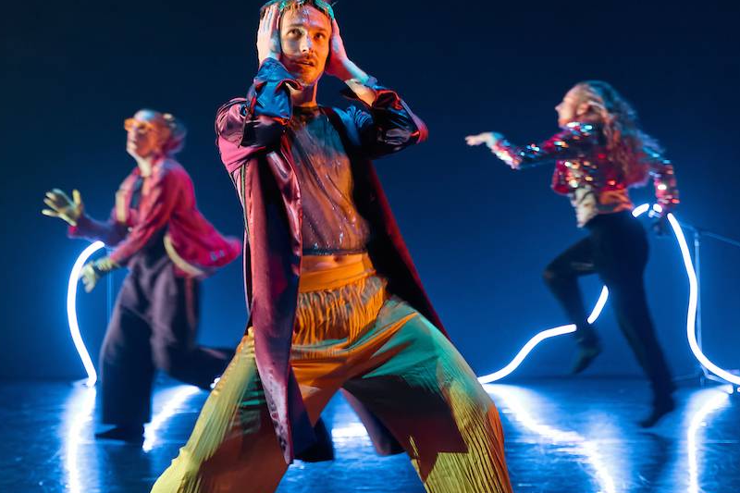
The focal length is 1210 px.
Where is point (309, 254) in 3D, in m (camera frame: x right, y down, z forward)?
(-0.16, 0.02, 3.21)

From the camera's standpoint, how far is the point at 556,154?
6318 mm

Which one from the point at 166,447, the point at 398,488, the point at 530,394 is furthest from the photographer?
the point at 530,394

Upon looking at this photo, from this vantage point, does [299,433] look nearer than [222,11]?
Yes

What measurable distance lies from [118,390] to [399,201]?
3.30 metres

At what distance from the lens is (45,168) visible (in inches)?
356

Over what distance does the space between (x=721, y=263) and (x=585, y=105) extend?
2681mm

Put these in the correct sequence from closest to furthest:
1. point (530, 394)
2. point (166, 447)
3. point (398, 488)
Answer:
1. point (398, 488)
2. point (166, 447)
3. point (530, 394)

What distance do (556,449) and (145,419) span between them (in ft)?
6.65

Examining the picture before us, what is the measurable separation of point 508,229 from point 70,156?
330cm

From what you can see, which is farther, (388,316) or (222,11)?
(222,11)

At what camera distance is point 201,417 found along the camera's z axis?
315cm

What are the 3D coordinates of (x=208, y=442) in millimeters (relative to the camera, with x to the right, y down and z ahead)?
(-413, 502, 3084)

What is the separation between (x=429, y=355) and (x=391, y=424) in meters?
0.23

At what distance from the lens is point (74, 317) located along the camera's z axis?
855 centimetres

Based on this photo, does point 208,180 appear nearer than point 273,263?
No

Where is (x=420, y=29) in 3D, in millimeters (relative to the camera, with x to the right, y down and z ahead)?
(360, -1555, 8685)

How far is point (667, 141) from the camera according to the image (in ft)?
28.2

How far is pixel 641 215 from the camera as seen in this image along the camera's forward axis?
865 cm

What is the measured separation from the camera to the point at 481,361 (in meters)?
8.81

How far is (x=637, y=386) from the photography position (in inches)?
319

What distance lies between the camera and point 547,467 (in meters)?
5.22

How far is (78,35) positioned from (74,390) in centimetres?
265
